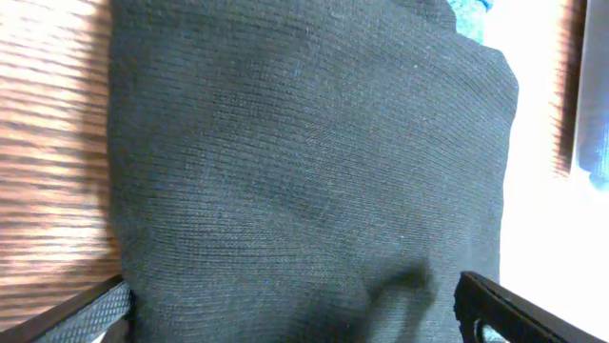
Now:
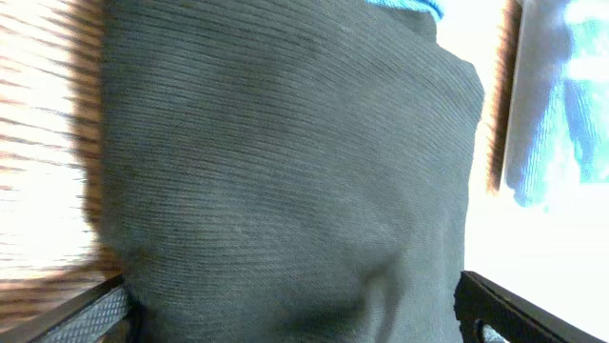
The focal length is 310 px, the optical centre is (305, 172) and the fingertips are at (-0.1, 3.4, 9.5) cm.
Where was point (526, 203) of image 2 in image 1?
[604, 185]
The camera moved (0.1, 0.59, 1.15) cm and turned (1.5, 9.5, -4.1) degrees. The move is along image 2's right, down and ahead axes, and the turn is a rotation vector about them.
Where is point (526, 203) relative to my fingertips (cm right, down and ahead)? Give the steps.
Same point in image 1: (604, 185)
Lens distortion: small
Corrected for the turn = (604, 185) rotated by (-1.5, -9.5, 4.1) degrees = (517, 208)
Shift in x = 517 - 526 = -9 px, too small to triangulate
Estimated depth ≈ 25.3 cm
Right of the camera ≈ 18.3 cm
Down from the camera ≈ 2.5 cm
Offset = (right, down, depth) - fingertips = (18.3, 2.5, 25.3) - (-0.1, 3.4, 9.5) = (18.4, -0.9, 15.8) cm
Between the fingers? no
